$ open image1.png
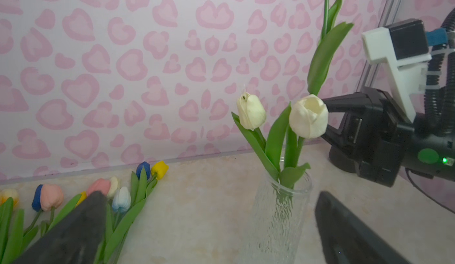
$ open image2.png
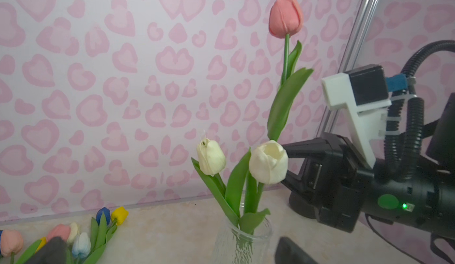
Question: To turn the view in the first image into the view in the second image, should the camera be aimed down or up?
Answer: up

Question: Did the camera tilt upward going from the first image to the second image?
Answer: yes

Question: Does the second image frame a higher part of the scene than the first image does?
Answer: yes

